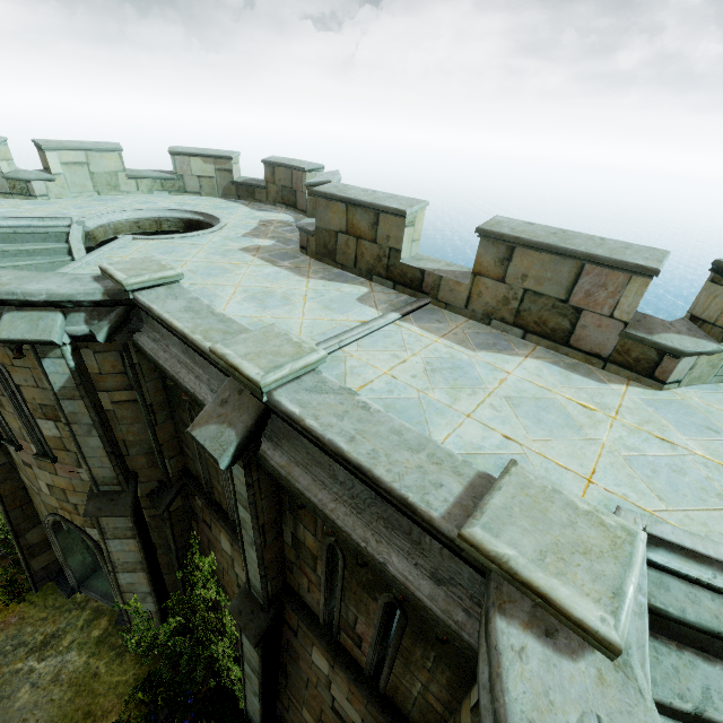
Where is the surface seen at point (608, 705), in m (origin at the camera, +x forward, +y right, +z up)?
(1.88, 1.29, -1.79)

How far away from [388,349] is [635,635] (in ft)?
11.9

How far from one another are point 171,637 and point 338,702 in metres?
6.62

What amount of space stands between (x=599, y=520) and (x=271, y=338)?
3.52m

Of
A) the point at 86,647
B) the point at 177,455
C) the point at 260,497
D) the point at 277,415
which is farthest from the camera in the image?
the point at 86,647

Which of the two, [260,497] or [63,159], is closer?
[260,497]

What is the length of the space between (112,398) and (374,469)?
641 cm

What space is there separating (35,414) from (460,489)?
8.57 metres

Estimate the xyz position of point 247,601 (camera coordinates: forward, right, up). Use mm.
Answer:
(6605, -2075, -4386)

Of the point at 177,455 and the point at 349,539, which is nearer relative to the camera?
the point at 349,539

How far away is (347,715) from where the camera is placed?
6320mm

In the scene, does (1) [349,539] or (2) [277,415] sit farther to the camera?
(2) [277,415]

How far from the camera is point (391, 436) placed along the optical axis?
338cm

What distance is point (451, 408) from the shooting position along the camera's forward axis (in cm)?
407

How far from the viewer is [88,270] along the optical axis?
21.6ft

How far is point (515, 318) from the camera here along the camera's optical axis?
5598 mm

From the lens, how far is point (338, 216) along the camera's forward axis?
23.8 ft

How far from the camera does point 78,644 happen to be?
10.3 meters

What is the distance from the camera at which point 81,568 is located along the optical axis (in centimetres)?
1112

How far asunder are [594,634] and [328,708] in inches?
285

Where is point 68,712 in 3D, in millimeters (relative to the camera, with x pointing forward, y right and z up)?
(9031, -7324, -8763)

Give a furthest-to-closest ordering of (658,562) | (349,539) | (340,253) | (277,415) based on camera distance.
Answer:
(340,253), (277,415), (349,539), (658,562)

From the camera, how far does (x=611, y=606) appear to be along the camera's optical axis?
2.05 meters
